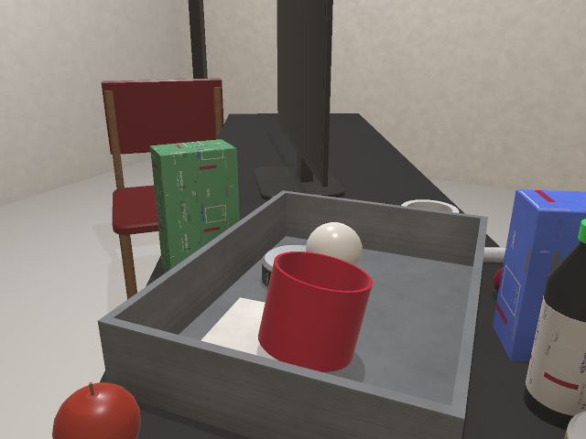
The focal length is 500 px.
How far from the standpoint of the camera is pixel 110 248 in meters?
2.466

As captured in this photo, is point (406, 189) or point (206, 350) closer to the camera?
point (206, 350)

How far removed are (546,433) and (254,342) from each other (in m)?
0.262

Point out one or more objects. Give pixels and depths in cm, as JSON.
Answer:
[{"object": "box", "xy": [193, 195], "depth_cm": 61.6}, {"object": "monitor", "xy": [303, 100], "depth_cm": 90.6}, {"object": "mug", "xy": [312, 311], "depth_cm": 40.7}, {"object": "ball", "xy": [336, 242], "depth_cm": 55.6}]

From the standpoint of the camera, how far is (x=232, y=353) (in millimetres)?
383

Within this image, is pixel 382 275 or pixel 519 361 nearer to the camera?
pixel 519 361

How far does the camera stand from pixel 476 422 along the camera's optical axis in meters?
0.417

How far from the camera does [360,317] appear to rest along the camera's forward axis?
430 mm

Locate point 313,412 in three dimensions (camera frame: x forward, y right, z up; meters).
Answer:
(0.366, 0.015, -0.143)

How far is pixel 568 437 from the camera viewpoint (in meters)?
0.362

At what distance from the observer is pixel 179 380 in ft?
1.346

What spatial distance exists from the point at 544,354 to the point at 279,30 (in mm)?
962

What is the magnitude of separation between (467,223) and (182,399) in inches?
17.29

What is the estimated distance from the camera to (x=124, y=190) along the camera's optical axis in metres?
1.837

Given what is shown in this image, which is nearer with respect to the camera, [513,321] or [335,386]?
[335,386]

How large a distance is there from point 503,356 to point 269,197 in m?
0.549

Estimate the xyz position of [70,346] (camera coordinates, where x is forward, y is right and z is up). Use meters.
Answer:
(1.705, -0.766, -0.436)

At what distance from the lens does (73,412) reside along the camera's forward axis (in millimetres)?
352
